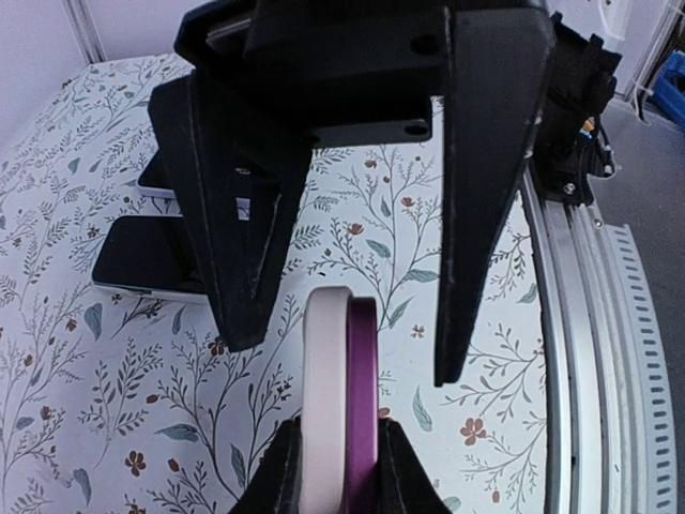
State how much farther from the camera the surface at (x=310, y=194) is than the surface at (x=233, y=242).
A. 22.5 cm B. 38.1 cm
A
